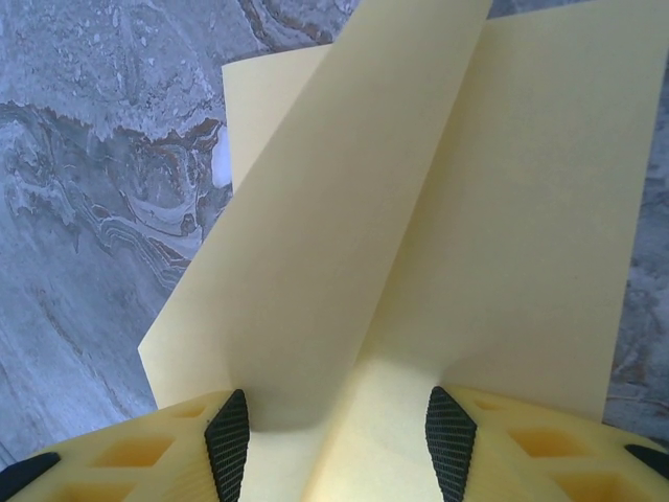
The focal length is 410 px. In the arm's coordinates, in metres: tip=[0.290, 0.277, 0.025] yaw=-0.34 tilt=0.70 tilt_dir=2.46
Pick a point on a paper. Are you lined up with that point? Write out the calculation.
Paper: at (503, 295)
Going straight down, the gripper lands at: (373, 381)
Offset right in the picture ≈ 0.030 m
Offset up in the picture ≈ 0.028 m
Picture right, in the arm's axes = (cos(yaw), sin(yaw)) = (cos(-0.34), sin(-0.34)) = (0.943, -0.333)
Picture up, in the arm's axes = (-sin(yaw), cos(yaw)) = (0.333, 0.943)
Move = offset right · picture right + offset up · picture up = 0.030 · (0.943, -0.333) + 0.028 · (0.333, 0.943) = (0.038, 0.016) m
Target = tip + move = (0.290, 0.277) + (0.038, 0.016) = (0.328, 0.293) m
Distance to move = √(0.038² + 0.016²) = 0.041 m
Lined up (within 0.02 m)? 0.041 ≥ 0.02, so no
